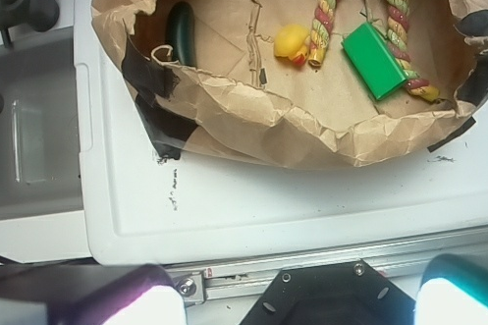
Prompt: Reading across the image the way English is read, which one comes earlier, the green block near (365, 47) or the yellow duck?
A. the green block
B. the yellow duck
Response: B

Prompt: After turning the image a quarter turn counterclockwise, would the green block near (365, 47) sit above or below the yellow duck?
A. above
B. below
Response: A

